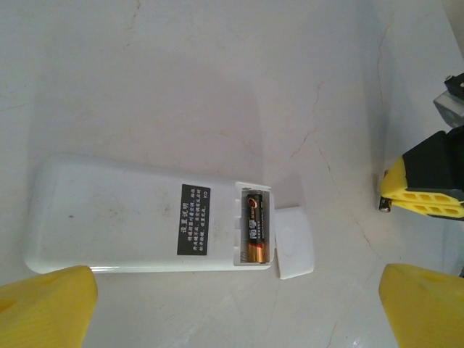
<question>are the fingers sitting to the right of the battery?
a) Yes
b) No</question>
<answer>b) No</answer>
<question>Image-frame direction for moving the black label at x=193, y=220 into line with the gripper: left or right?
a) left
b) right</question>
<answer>b) right</answer>
